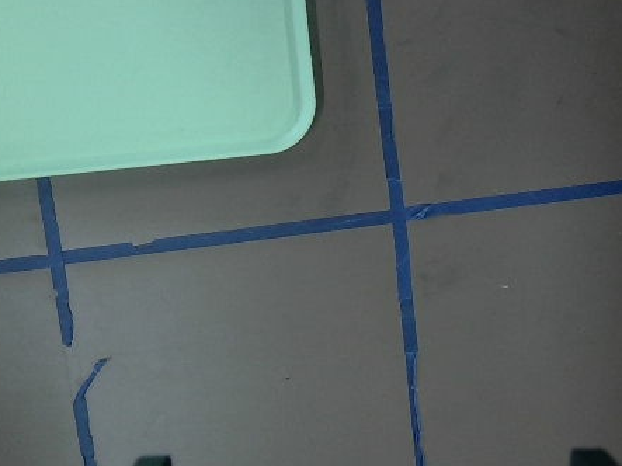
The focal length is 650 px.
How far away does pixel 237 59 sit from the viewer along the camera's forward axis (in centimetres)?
44.8

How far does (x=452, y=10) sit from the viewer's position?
452 millimetres

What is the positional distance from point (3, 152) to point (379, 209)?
0.264 meters

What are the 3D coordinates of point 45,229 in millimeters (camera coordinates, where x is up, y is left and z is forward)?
(2, 186, 458)

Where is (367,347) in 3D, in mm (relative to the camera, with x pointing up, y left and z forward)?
(-85, -42, 481)

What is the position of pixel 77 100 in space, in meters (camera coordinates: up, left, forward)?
(0.090, 0.159, 0.446)

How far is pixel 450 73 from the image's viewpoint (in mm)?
458

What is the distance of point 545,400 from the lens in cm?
49.3

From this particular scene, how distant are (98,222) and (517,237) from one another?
0.986 feet

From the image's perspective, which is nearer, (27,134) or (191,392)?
(27,134)

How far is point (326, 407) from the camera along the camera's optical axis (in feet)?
1.594

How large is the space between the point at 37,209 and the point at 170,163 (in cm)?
9.9

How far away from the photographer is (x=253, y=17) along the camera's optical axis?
446 mm

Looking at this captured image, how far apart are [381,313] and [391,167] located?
10.7 centimetres

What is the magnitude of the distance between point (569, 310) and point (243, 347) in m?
0.244

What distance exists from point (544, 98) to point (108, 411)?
1.271 feet

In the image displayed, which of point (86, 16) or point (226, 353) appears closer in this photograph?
point (86, 16)

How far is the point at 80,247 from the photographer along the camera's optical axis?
46.2cm

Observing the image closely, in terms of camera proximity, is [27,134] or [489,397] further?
[489,397]

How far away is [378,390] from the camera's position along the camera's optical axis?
1.595ft

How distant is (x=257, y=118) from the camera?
45.4 cm
